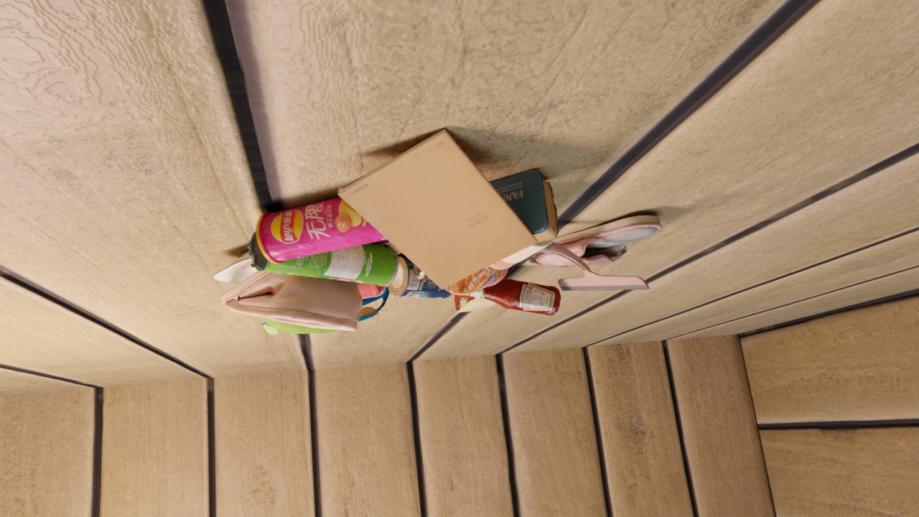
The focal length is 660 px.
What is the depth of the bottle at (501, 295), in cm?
122.6
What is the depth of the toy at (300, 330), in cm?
141.1
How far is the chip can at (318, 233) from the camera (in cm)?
86.6
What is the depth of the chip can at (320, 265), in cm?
102.3
